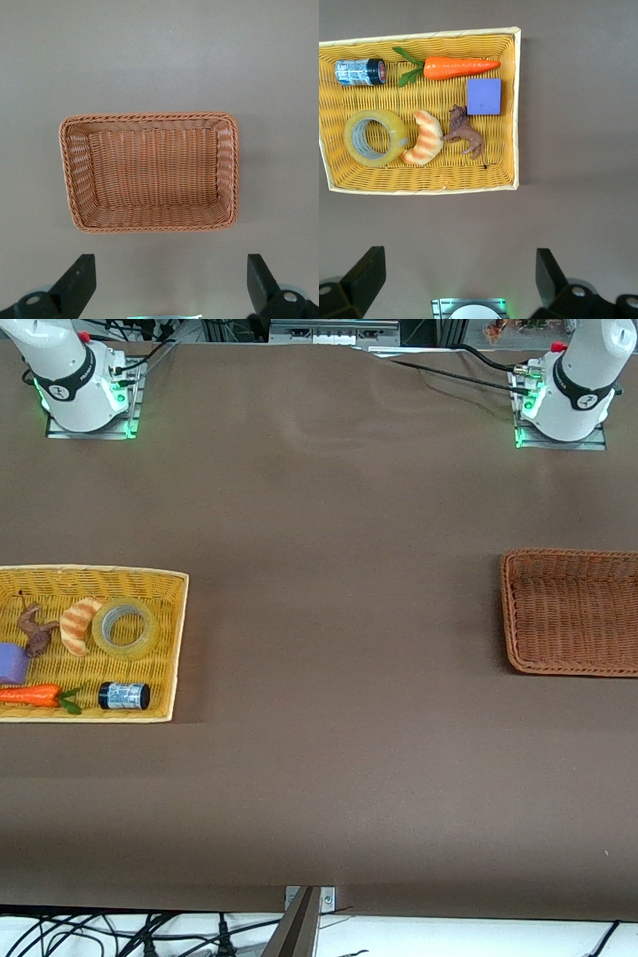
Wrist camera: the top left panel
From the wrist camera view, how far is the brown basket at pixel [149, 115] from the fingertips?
Around 14.1 in, I'd say.

